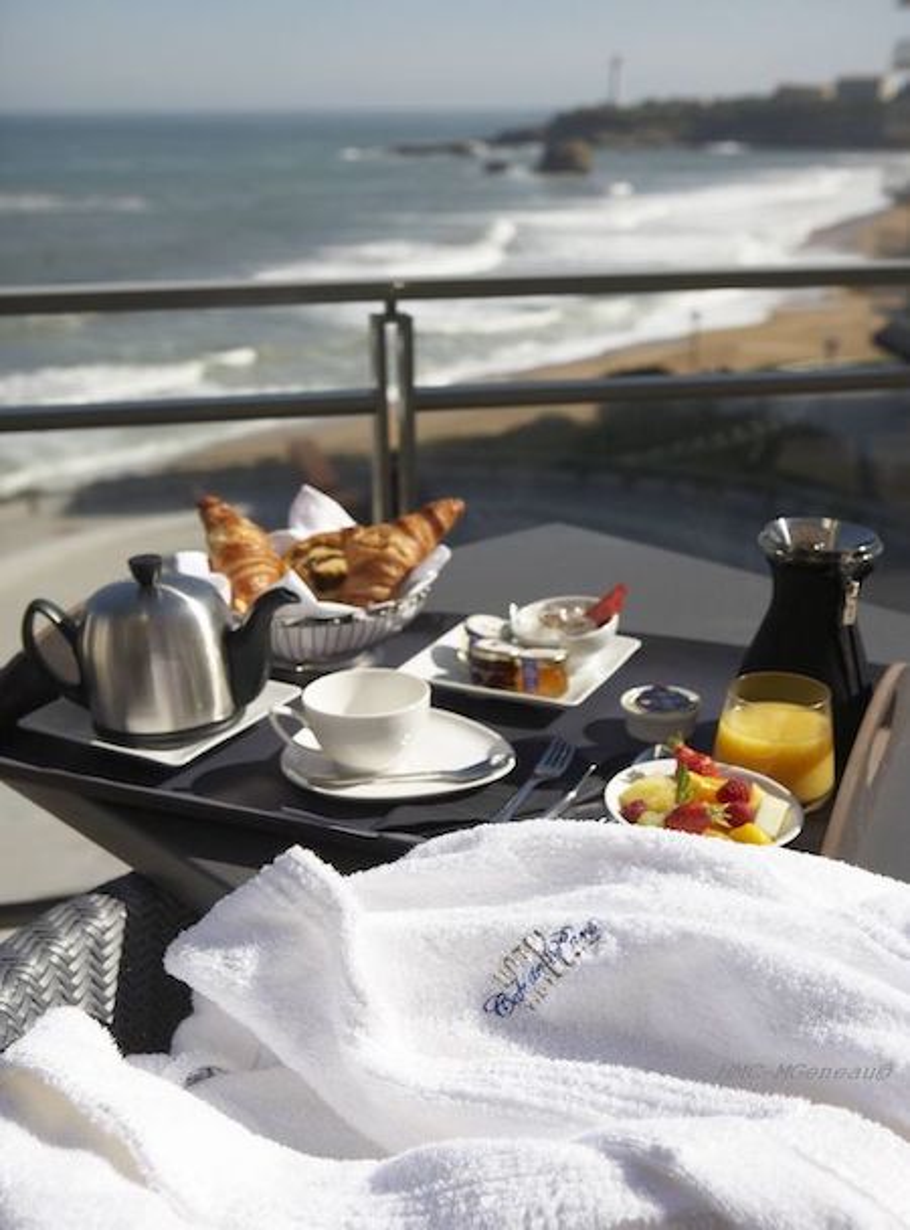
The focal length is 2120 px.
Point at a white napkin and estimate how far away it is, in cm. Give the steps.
Position in the image: (298, 529)
Edge pixels: (174, 561), (449, 557)
Size in pixels = √((449 − 174)² + (561 − 557)²) = 275 px
Real size ≈ 23.3 cm
Depth = focal length × real size ÷ size in pixels = 2120 × 23.3 ÷ 275 = 179.6 cm
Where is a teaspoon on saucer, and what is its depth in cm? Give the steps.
Position in the image: (417, 773)
Edge pixels: (312, 783), (510, 759)
Size in pixels = √((510 − 312)² + (783 − 759)²) = 199 px
Real size ≈ 13.2 cm
Depth = focal length × real size ÷ size in pixels = 2120 × 13.2 ÷ 199 = 140.6 cm
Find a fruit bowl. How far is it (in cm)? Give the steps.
Position in the image: (767, 812)
Edge pixels: (609, 781), (801, 814)
Size in pixels = √((801 − 609)² + (814 − 781)²) = 195 px
Real size ≈ 12.2 cm
Depth = focal length × real size ÷ size in pixels = 2120 × 12.2 ÷ 195 = 132.6 cm
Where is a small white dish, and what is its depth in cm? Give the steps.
Position in the image: (172, 755)
Edge pixels: (23, 729), (298, 694)
Size in pixels = √((298 − 23)² + (729 − 694)²) = 277 px
Real size ≈ 19.7 cm
Depth = focal length × real size ÷ size in pixels = 2120 × 19.7 ÷ 277 = 150.8 cm
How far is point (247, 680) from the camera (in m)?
1.482
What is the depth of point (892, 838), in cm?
131.1
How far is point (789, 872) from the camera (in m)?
1.132
